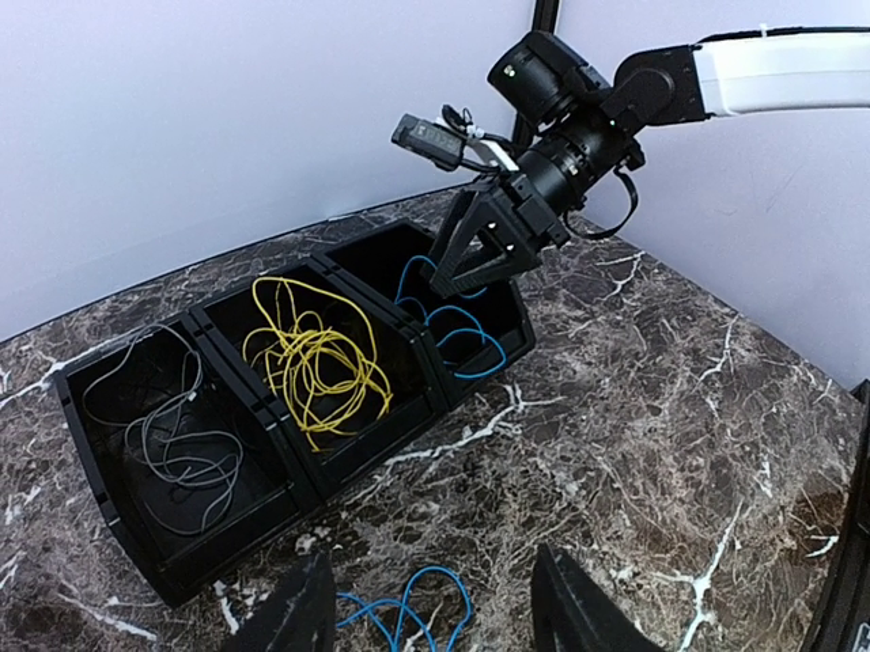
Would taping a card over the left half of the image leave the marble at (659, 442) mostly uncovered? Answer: yes
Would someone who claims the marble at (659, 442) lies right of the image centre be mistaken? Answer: no
